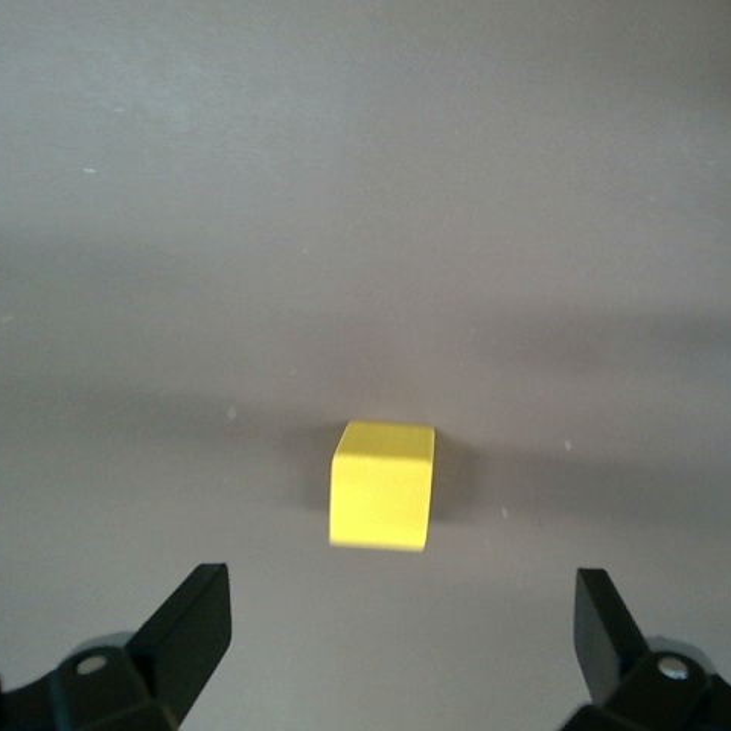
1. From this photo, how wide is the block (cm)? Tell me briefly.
That'd be about 5.1 cm.
